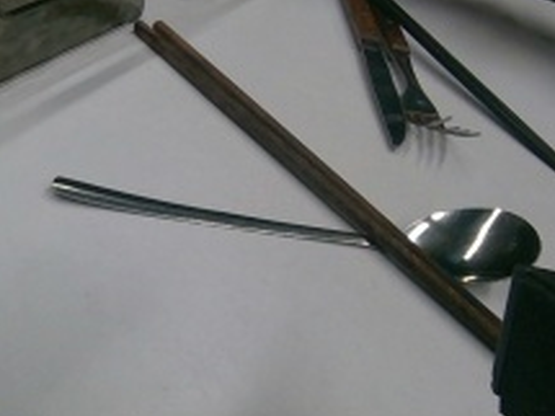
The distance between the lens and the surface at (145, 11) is 12.8 in.
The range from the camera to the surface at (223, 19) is 13.6 in.
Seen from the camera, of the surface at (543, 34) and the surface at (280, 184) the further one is the surface at (543, 34).
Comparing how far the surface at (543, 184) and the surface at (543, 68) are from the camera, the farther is the surface at (543, 68).
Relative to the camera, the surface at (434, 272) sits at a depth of 8.6 in.
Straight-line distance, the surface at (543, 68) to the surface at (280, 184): 10.5 in.
